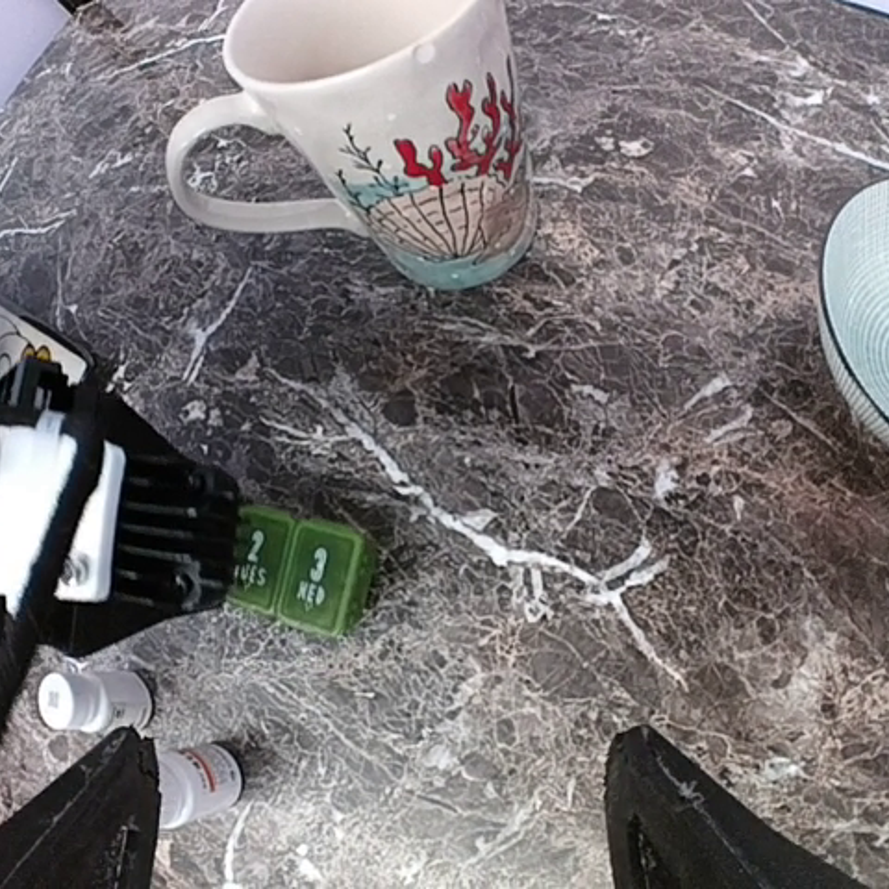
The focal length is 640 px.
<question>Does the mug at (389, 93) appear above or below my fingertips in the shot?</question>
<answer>above</answer>
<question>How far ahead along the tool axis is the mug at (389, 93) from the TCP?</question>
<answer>125 mm</answer>
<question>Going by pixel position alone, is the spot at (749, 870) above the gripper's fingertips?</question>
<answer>no</answer>
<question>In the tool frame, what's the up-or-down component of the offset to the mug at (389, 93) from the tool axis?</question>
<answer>up by 108 mm</answer>
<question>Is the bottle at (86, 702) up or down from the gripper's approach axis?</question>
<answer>down</answer>
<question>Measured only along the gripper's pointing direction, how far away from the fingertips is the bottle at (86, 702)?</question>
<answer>107 mm</answer>
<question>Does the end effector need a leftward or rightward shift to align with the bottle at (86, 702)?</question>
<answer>left</answer>
